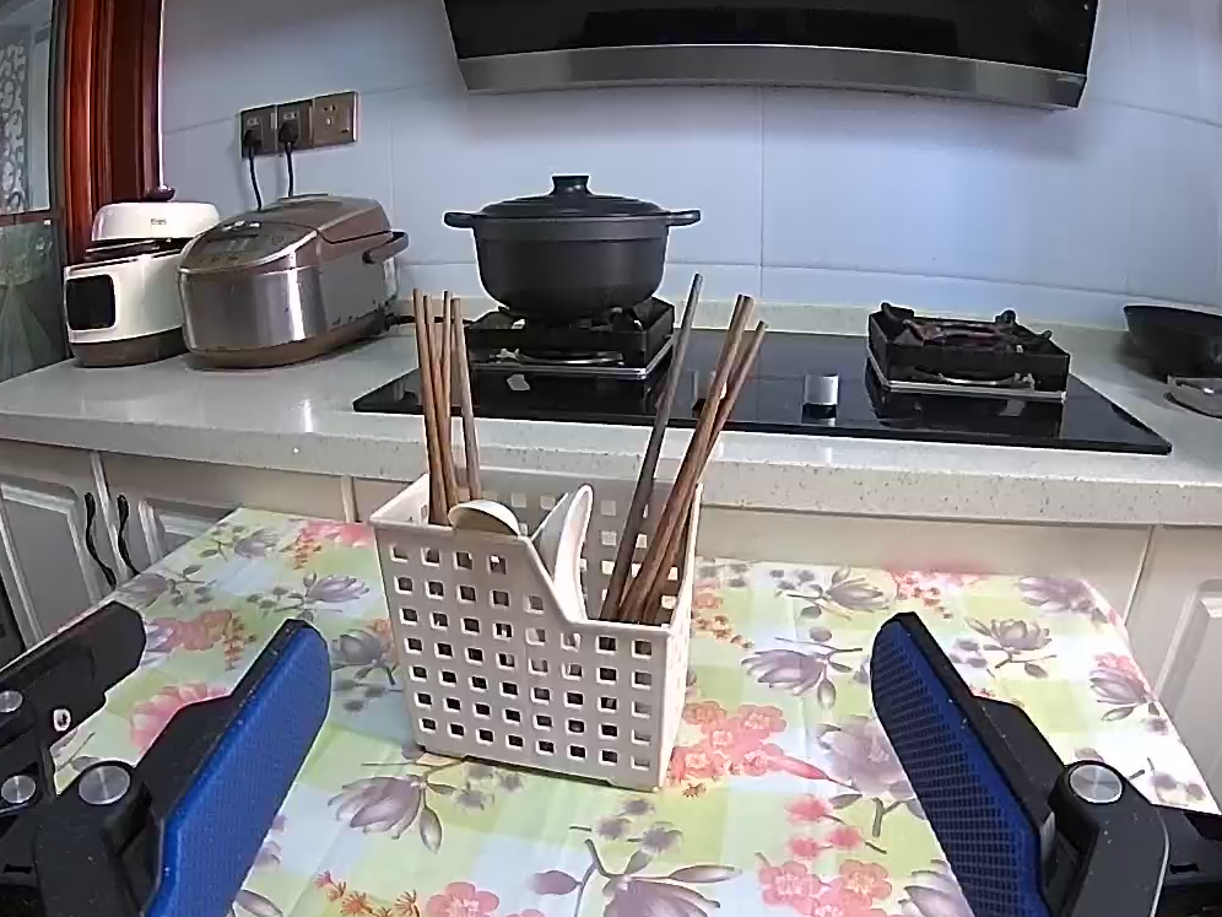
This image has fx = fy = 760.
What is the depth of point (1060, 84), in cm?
83.4
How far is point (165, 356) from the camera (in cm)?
103.6
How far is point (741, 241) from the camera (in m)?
1.111
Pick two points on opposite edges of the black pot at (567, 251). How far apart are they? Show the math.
Actual span ≈ 24.9 cm
Edge pixels: (482, 279), (686, 210)
Span in pixels = √((686 − 482)² + (279 − 210)²) = 215 px
